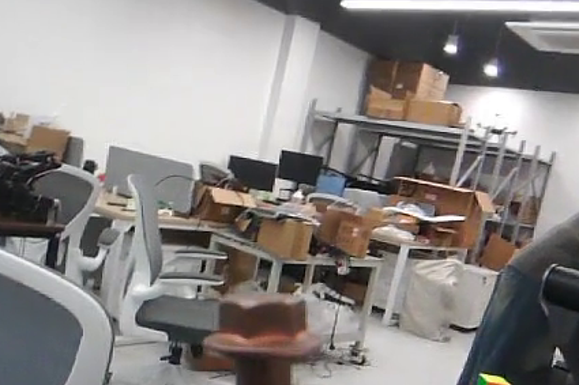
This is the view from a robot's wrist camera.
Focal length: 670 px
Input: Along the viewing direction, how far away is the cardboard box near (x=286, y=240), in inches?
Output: 133.9 in
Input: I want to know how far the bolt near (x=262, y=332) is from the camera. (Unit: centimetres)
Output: 10.8 cm
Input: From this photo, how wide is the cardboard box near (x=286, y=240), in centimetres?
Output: 28.0 cm
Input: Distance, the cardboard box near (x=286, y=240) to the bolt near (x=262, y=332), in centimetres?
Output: 329.7 cm
